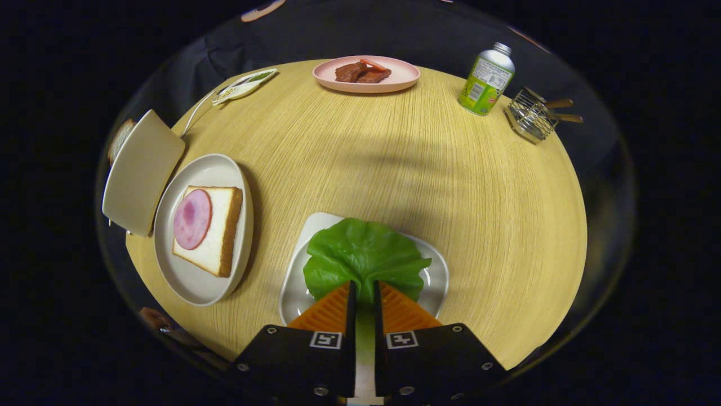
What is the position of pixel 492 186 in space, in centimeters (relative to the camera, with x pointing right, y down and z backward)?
(15.4, -3.3, -18.5)

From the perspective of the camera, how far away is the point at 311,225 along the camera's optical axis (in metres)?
0.17

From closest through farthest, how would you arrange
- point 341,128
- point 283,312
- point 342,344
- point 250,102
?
point 342,344, point 283,312, point 341,128, point 250,102

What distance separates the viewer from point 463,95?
22.3cm

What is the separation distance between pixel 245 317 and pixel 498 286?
27.6cm

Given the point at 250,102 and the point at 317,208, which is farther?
the point at 250,102

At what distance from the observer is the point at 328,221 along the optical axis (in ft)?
0.56

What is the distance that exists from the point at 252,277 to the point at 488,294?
0.25 metres

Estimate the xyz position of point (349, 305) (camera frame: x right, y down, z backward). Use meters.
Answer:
(-0.010, 0.070, -0.103)

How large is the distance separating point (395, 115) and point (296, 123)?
0.458 feet

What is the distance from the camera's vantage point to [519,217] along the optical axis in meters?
0.17

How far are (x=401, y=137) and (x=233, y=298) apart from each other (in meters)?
0.29

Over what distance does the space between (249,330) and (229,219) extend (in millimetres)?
144

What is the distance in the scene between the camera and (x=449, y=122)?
0.22 m

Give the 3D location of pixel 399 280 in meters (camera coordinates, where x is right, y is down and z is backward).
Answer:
(0.026, 0.064, -0.136)

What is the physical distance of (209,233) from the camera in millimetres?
146

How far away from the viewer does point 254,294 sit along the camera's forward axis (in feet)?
0.48

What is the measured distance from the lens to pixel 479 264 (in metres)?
0.15

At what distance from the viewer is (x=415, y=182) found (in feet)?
0.61

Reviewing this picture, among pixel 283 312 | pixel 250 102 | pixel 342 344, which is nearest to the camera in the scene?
pixel 342 344

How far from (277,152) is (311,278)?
0.572 ft

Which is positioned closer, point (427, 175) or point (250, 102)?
point (427, 175)

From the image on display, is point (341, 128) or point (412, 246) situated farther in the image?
point (341, 128)
